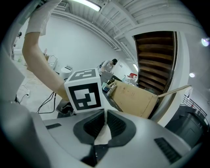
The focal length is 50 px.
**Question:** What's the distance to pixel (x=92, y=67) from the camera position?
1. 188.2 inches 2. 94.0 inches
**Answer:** 2

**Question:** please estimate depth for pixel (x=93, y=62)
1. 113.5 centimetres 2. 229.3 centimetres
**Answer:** 2

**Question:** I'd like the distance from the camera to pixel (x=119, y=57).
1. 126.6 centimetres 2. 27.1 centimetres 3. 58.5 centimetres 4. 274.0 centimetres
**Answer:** 4

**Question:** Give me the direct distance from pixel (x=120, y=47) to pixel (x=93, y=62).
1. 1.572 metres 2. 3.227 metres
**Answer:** 1

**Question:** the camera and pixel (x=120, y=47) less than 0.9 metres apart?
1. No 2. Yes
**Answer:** 1

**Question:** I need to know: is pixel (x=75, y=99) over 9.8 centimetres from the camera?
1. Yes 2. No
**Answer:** 2

